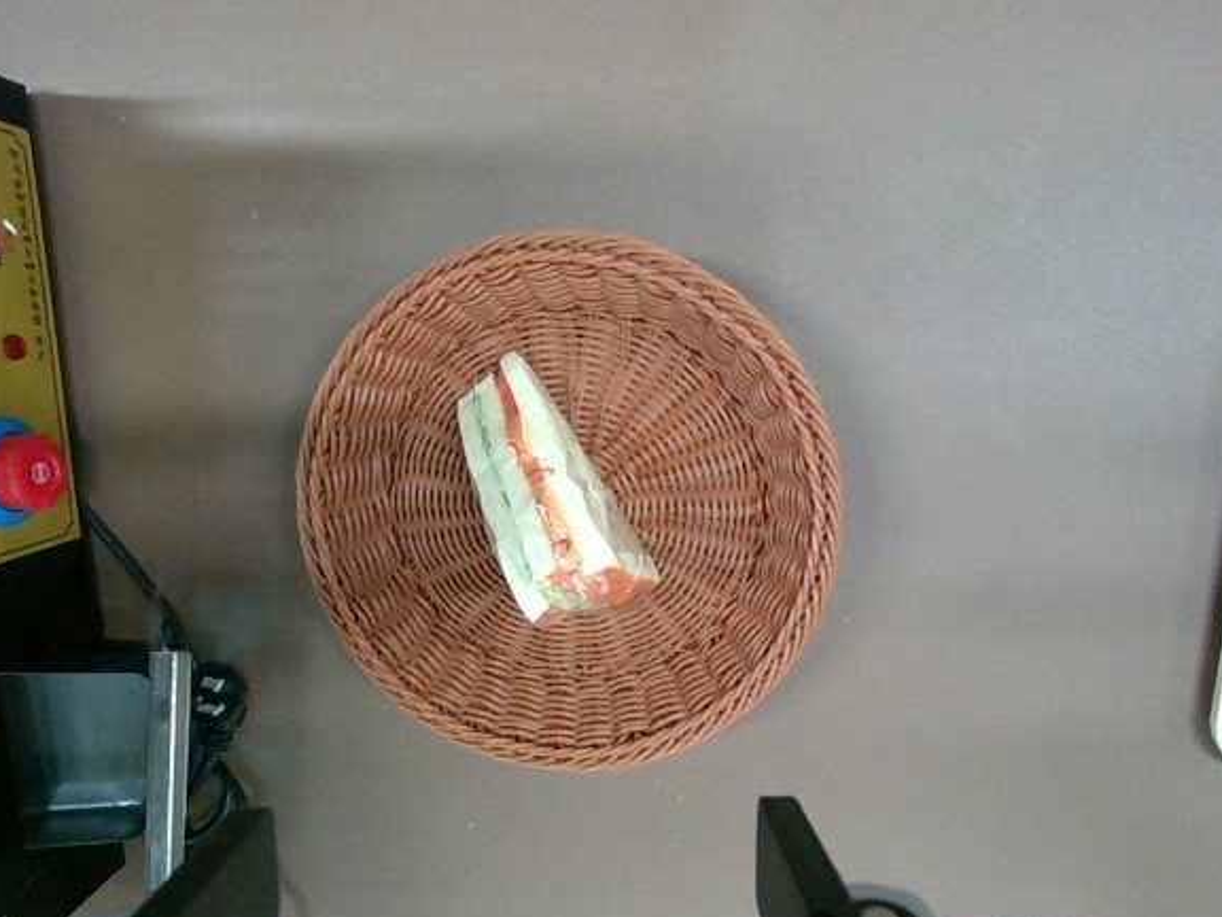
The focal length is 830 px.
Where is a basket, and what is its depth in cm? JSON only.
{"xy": [775, 383], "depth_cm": 41.8}
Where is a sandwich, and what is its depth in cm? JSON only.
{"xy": [548, 497], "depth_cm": 39.0}
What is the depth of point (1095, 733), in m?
0.51
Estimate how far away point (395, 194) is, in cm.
46.1
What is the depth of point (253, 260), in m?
0.47
